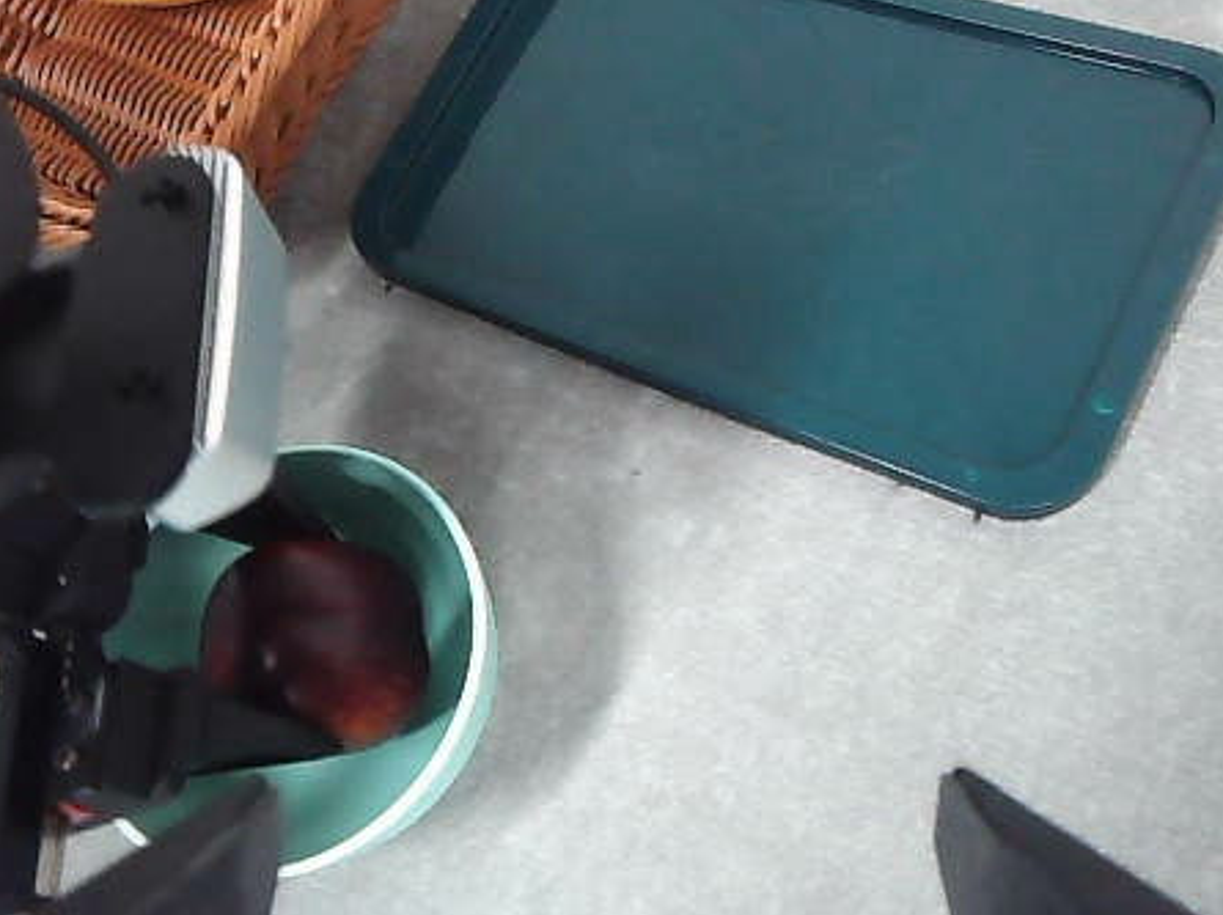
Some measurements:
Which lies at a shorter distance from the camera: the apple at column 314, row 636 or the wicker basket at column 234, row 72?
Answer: apple
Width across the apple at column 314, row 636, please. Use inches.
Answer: 2.4
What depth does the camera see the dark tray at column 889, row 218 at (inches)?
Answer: 15.5
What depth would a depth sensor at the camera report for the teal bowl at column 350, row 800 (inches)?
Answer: 13.8
